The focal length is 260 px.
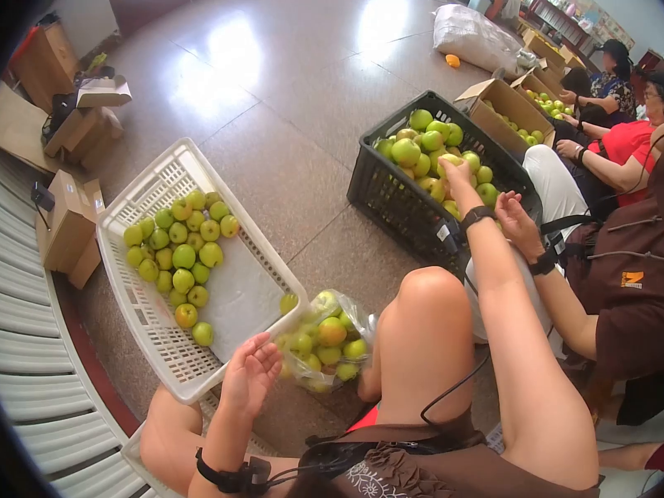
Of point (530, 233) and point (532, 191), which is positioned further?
point (532, 191)

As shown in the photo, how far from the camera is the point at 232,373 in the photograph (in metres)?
0.271

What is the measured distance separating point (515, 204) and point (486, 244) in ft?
0.379

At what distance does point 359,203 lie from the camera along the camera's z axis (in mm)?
784

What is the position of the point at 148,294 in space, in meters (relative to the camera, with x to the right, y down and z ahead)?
(-0.494, 0.124, 0.542)

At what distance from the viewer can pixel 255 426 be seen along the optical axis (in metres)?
0.610

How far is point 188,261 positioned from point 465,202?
0.696m

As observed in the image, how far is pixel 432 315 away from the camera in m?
0.312

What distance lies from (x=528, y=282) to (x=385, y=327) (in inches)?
11.27

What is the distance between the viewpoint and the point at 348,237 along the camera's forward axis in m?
0.778

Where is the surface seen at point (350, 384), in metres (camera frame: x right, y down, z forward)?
(0.045, 0.385, 0.652)

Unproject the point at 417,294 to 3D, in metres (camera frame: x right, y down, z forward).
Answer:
(0.112, 0.061, 0.321)

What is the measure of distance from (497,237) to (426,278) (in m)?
0.125

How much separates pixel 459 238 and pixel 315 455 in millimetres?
436

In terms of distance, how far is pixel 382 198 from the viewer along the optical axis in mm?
675

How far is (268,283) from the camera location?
719mm

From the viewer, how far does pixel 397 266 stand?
769 mm

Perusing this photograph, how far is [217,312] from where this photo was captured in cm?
68.0

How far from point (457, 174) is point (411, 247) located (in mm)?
360

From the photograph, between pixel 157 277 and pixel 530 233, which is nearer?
pixel 530 233
